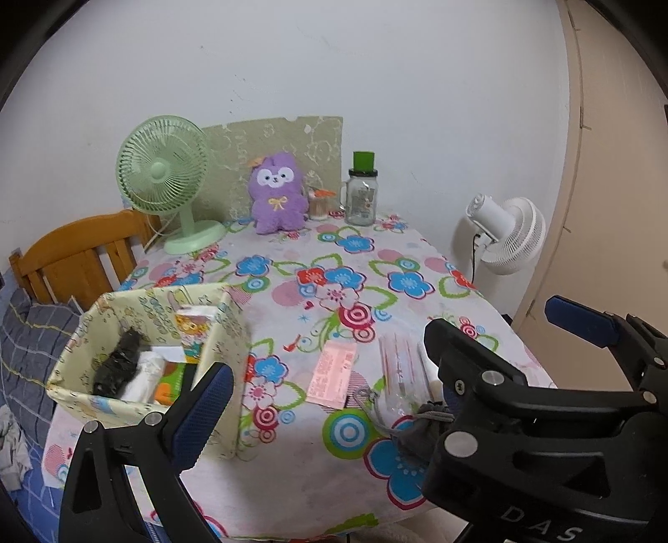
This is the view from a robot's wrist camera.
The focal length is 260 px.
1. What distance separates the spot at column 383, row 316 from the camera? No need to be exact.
35 cm
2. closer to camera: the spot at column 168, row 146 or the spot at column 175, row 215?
the spot at column 168, row 146
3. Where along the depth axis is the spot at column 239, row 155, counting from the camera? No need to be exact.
59 cm
